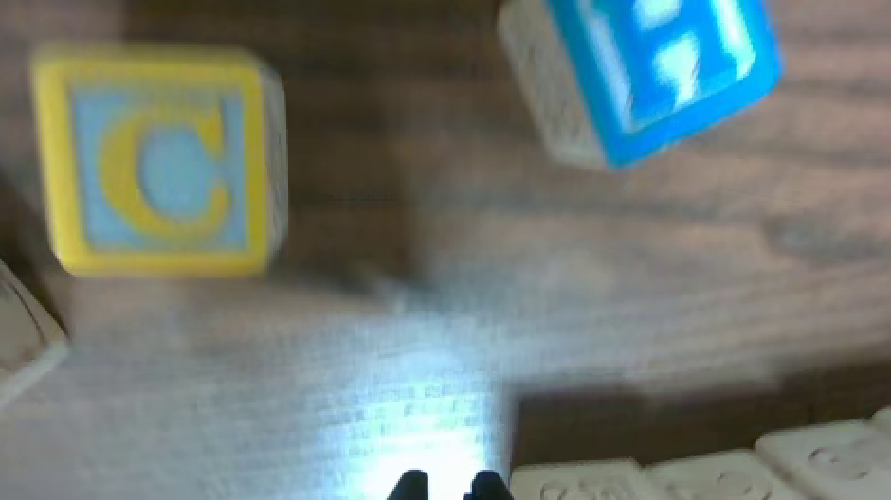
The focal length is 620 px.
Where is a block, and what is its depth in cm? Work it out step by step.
Location: (163, 146)
Edges: (161, 48), (161, 273)
Size in pixels = 273 − 48 = 225 px
Actual size ≈ 3.1 cm
Distance from the camera = focal length × actual size ÷ size in pixels = 620 × 3.1 ÷ 225 = 8.5 cm
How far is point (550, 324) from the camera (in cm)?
13.2
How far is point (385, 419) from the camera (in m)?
0.13
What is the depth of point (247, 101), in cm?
8.5
